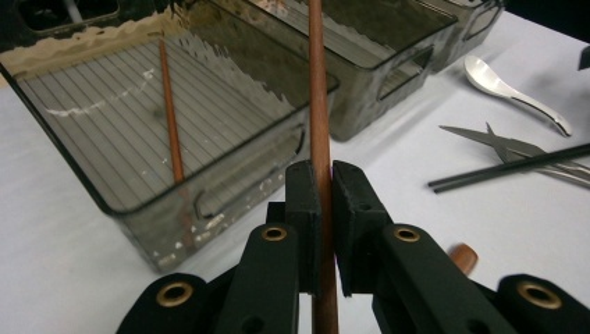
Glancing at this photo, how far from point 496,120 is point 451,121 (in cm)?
5.4

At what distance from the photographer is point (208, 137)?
0.258 meters

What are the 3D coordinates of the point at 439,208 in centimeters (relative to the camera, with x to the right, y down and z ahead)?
(11.5, 3.3, 24.1)

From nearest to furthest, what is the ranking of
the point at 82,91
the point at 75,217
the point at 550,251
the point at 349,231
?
the point at 349,231, the point at 75,217, the point at 550,251, the point at 82,91

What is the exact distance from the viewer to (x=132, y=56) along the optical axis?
31.6cm

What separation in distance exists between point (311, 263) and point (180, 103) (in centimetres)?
24.5

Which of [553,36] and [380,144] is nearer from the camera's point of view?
[380,144]

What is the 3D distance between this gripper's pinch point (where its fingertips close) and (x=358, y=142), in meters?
0.171

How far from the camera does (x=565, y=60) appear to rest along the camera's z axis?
415 mm

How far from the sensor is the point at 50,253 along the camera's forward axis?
0.187 m

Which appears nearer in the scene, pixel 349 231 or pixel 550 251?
pixel 349 231

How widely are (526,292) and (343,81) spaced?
0.635 ft

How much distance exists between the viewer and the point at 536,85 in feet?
1.207

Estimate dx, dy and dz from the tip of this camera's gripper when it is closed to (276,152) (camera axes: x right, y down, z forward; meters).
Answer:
(-0.021, -0.017, 0.078)

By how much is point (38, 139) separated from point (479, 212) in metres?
0.357

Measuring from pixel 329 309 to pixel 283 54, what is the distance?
0.628ft

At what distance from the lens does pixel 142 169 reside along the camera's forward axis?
23.1 cm

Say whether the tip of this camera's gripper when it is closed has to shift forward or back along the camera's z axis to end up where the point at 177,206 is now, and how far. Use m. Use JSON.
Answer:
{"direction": "forward", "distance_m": 0.033}

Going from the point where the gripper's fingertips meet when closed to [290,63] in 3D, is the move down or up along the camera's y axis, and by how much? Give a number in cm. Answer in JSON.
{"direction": "up", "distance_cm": 8.5}

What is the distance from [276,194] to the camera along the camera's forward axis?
0.761 feet

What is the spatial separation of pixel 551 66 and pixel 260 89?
402 mm

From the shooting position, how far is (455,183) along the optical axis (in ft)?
0.823

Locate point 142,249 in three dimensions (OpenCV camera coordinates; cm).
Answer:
(-7.8, 4.2, 15.4)

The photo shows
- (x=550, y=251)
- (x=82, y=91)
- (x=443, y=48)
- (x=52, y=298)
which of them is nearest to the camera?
(x=52, y=298)

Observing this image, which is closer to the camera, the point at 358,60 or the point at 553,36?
the point at 358,60

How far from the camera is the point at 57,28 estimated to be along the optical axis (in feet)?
0.920

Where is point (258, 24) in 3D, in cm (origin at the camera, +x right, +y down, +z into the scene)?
(-3.2, -12.4, 26.2)
